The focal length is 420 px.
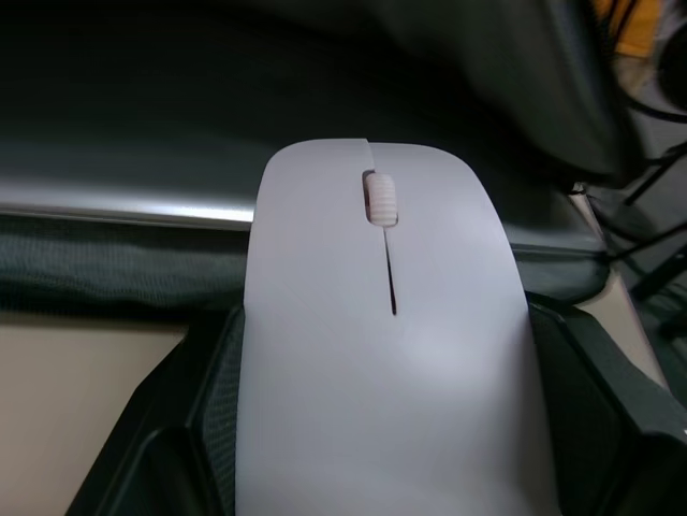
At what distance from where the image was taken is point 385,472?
0.071 meters

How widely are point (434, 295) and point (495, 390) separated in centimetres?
2.0

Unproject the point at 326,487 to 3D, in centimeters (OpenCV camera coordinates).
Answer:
(-0.3, 3.9, 7.0)

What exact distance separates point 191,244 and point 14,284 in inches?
2.07

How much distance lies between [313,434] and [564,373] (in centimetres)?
4.4

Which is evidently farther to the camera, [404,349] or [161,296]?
[161,296]

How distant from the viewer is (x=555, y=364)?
0.244 feet

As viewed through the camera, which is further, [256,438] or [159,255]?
[159,255]

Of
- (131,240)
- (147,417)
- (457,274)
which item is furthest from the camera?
(131,240)

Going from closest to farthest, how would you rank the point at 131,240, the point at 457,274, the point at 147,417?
the point at 147,417 < the point at 457,274 < the point at 131,240

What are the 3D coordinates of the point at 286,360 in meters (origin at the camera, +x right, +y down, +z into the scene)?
(-0.011, 0.019, 0.077)

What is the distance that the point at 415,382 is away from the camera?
7.4 cm

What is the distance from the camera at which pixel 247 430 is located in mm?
73

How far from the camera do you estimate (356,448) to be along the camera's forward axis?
0.071m

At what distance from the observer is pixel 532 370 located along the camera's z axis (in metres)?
0.079

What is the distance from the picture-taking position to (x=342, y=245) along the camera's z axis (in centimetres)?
8.8

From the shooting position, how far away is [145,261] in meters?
0.129

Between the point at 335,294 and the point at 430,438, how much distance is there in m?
0.031

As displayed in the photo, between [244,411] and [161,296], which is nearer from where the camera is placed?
[244,411]

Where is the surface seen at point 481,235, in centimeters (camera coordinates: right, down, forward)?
(3.0, -0.5, 9.2)

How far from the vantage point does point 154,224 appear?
0.426 ft

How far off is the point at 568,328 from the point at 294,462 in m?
0.053

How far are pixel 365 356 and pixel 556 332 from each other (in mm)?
34
